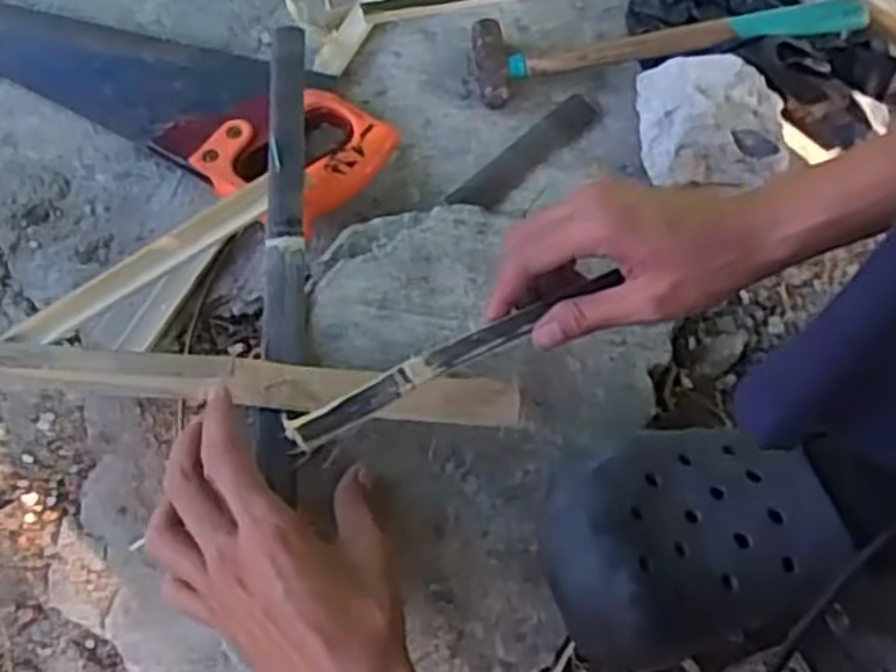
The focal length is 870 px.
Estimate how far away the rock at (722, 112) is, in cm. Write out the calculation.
Opposite edges: (637, 118), (783, 118)
Physical size: about 10.7 cm
Size in pixels = 783 - 637 = 146 px
Depth = focal length * physical size / size in pixels = 870 * 10.7 / 146 = 63.8 cm
